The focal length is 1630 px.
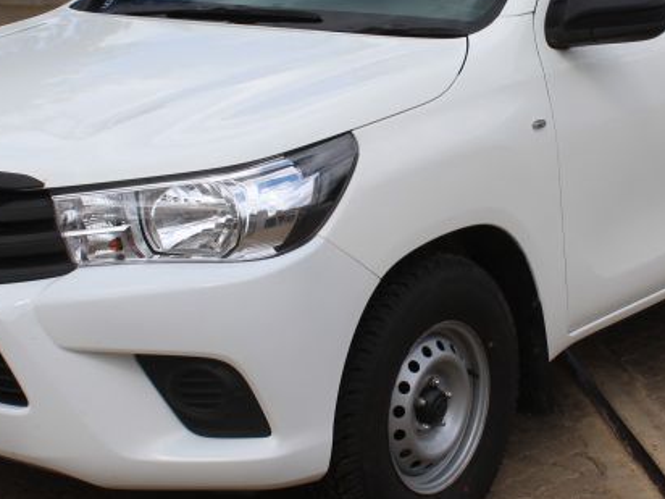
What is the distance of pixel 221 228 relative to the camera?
372 cm

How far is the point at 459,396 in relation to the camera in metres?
4.36

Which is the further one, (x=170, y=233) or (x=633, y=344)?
(x=633, y=344)

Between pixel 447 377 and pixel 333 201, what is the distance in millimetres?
747

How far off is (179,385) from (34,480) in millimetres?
1307

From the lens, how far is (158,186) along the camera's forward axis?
371 cm

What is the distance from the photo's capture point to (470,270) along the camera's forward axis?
4240 millimetres

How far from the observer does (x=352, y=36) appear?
178 inches

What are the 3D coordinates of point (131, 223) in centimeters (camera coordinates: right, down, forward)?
(-46, -6, 373)

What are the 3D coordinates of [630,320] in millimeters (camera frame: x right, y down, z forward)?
(1206, 288, 6561)

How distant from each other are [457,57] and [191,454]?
4.29 ft

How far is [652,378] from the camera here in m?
5.81

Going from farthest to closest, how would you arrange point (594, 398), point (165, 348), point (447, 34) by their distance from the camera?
1. point (594, 398)
2. point (447, 34)
3. point (165, 348)

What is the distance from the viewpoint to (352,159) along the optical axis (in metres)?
3.88

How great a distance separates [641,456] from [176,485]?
5.93 feet

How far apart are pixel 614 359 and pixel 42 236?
9.46 feet

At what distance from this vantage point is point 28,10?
19221 millimetres

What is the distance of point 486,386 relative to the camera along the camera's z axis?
441cm

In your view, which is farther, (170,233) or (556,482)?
(556,482)

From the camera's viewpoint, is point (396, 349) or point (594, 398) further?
point (594, 398)

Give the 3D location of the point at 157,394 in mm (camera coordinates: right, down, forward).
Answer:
(-400, 332, 3773)

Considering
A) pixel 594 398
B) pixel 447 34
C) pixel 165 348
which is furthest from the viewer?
pixel 594 398

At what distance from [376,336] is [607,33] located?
1.21 metres
